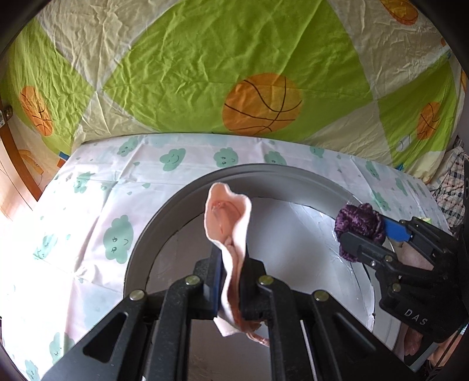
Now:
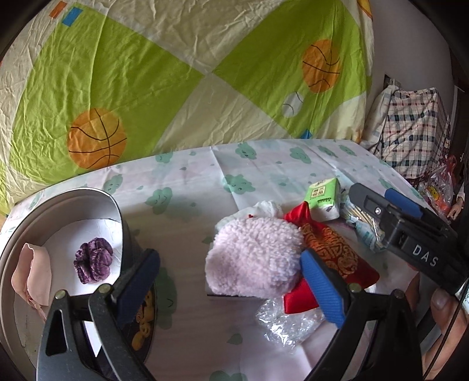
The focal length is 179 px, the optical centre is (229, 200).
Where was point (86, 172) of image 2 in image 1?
[226, 133]
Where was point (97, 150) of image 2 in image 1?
[260, 118]
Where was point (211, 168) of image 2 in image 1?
[359, 179]
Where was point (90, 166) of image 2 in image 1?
[237, 129]
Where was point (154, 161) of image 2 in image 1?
[308, 151]
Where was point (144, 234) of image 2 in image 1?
hidden
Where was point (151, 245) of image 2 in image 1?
hidden
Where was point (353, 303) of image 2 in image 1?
on the gripper
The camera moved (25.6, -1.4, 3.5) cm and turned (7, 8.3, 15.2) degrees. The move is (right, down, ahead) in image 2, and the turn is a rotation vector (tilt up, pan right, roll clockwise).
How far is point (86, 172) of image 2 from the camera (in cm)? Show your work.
Same point in image 1: (226, 133)
Lens distortion: too large to triangulate
Depth by eye ≈ 32.1 cm
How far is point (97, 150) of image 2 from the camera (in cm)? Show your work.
Same point in image 1: (260, 118)
Lens distortion: too large to triangulate
Depth by eye ≈ 29.8 cm
